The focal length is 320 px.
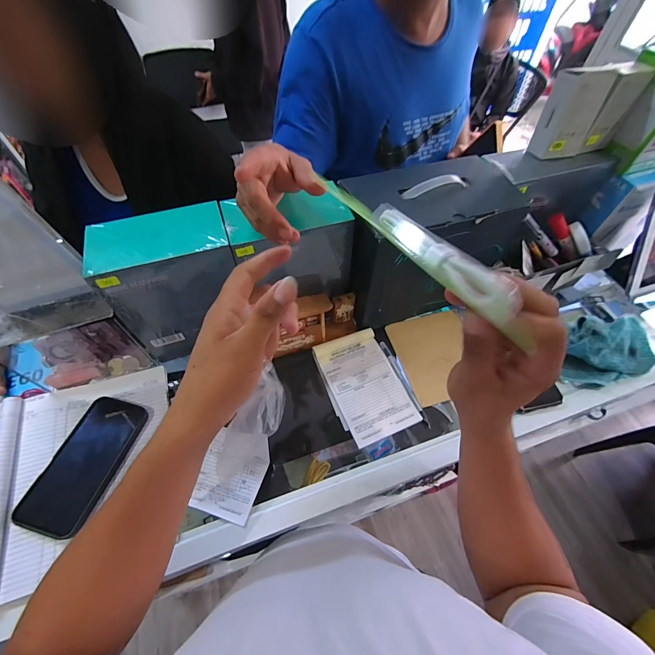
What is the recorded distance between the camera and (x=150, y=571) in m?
0.273

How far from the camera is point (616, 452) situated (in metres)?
1.430

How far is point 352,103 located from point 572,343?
1.774 ft

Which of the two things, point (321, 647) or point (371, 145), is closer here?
point (321, 647)

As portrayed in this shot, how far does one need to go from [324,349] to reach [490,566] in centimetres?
34.2

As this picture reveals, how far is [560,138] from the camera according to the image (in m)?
0.463

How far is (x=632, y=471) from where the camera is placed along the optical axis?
1412mm

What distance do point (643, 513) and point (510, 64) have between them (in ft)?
7.327

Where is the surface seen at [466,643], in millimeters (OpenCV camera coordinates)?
(89, 203, 192)

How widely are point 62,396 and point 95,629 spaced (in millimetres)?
331

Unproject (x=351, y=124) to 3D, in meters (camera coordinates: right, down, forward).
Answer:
(0.044, -0.367, 0.593)

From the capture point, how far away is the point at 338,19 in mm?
519

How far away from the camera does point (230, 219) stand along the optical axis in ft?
1.349

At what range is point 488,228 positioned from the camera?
17.01 inches

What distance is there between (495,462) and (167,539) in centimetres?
31.1

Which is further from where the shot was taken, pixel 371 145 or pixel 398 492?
pixel 398 492

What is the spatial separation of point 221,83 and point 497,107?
1.499m

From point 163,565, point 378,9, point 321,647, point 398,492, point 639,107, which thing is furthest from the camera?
point 398,492

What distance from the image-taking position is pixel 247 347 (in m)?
0.241

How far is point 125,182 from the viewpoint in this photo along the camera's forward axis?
0.534 meters

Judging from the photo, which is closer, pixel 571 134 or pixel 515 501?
pixel 515 501

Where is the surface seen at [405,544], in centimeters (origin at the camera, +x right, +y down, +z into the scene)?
(30.9, 86.2, 120.9)

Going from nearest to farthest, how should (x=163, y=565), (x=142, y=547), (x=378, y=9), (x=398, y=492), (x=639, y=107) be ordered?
(x=142, y=547) → (x=163, y=565) → (x=639, y=107) → (x=378, y=9) → (x=398, y=492)
